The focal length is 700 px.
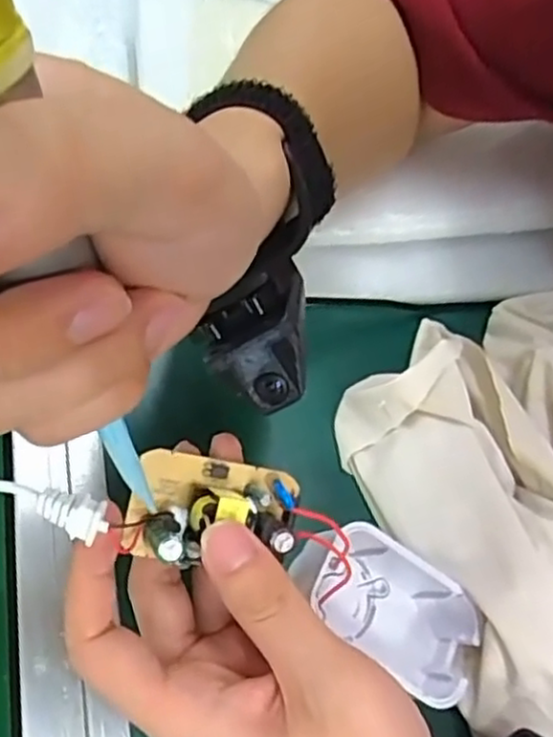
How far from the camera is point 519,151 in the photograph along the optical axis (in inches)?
15.67

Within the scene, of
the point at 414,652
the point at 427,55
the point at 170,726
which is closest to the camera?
the point at 170,726

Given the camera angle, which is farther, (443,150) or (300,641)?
(443,150)

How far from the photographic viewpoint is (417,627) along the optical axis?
0.966ft

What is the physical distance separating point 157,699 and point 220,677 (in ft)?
0.069

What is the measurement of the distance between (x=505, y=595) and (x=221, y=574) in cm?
11.5

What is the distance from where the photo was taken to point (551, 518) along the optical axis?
11.23 inches

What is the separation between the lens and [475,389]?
0.331 meters

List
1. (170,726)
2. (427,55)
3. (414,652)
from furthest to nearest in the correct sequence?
(427,55), (414,652), (170,726)

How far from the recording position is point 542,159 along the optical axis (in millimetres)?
399

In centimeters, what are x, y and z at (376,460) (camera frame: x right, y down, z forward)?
(4.2, 4.1, 31.7)

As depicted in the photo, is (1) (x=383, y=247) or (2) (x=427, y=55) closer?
(2) (x=427, y=55)

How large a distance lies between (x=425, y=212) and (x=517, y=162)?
0.063 meters

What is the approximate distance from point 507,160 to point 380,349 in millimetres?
128

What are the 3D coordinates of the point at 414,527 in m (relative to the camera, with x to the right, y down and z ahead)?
(0.055, 0.066, 0.299)

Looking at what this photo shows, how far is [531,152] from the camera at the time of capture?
39.9 centimetres

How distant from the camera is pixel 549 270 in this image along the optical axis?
0.381m

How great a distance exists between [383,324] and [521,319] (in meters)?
0.065

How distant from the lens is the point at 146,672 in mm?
211

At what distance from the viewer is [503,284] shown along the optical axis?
37.6 cm

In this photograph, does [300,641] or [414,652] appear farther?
[414,652]

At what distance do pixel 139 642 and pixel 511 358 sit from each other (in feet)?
0.735

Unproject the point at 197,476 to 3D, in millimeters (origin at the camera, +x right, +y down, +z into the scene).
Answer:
(-28, 37, 239)
